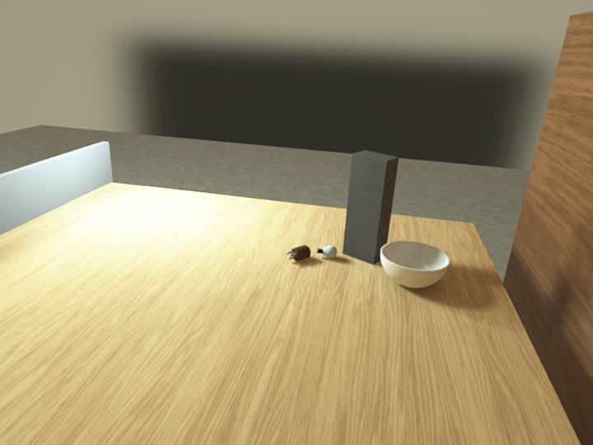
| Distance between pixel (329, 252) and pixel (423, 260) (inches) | 8 |
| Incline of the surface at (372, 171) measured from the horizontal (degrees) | 90 |
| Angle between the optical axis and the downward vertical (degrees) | 68 |
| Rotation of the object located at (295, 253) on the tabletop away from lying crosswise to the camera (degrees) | 39 |
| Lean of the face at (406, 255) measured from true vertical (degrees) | 28 |
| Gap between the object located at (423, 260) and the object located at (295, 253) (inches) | 6 |
